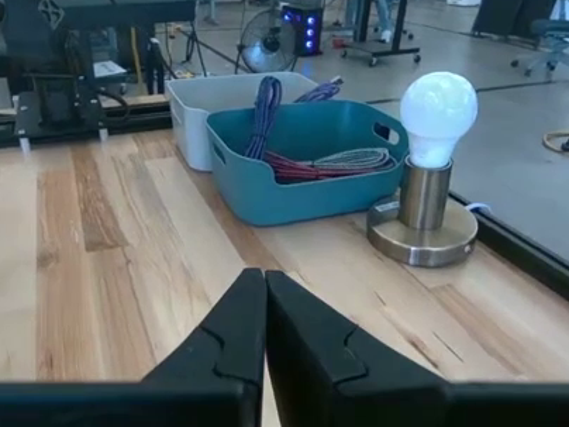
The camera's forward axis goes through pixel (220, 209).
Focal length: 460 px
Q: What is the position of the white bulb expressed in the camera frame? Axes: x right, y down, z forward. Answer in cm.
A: [16.9, -7.8, 35.3]
